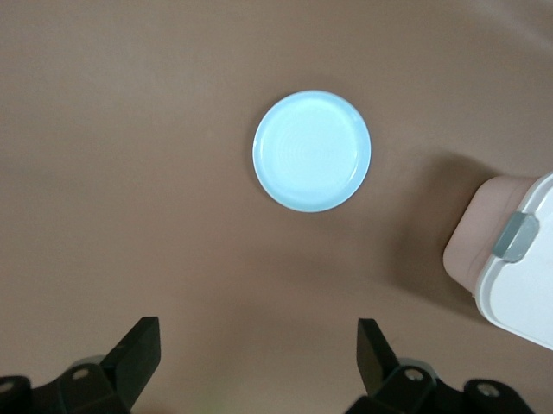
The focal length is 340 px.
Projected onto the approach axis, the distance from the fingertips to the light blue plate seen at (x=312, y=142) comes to 38.0 cm.
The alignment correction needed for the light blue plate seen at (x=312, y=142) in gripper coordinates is 6.2 cm to the right and 13.7 cm up.
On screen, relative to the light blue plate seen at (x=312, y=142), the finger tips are lower.
